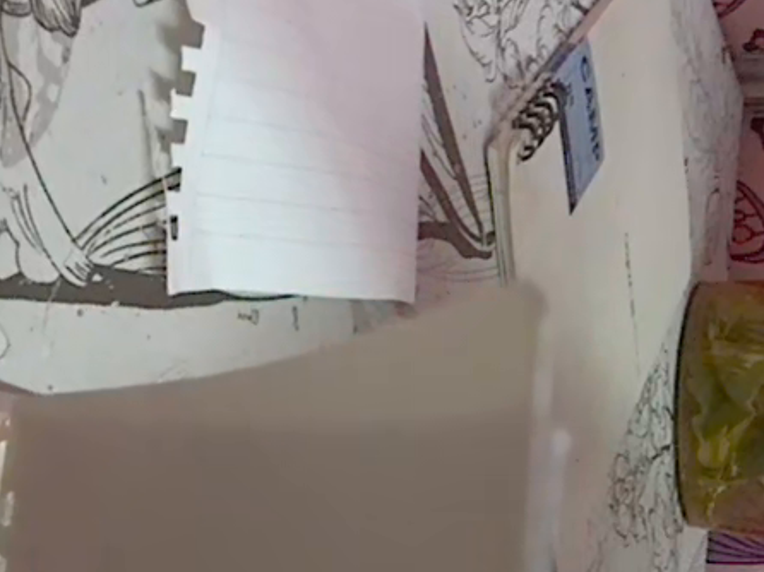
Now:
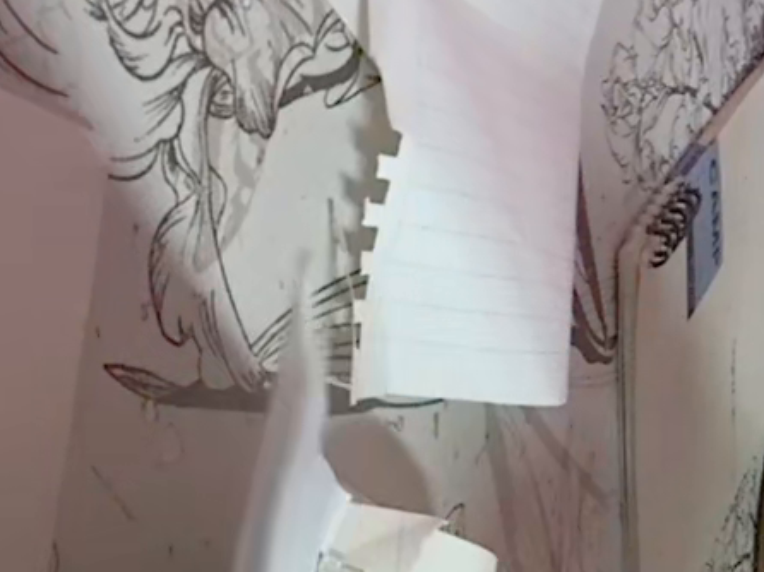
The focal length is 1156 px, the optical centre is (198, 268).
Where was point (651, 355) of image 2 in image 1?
[531, 249]
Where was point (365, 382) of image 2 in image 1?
[186, 275]
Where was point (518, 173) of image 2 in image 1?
[358, 69]
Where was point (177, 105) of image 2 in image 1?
out of view
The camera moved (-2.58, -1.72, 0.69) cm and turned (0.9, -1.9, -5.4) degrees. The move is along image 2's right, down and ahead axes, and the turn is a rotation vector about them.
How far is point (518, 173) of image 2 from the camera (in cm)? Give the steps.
Same point in image 1: (358, 69)
Lens distortion: small, but non-square pixels can throw off triangulation
Depth by eye ~ 30.0 cm
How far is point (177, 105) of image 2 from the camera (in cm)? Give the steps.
Same point in image 1: out of view, so can't triangulate
Depth by eye ~ 19.2 cm
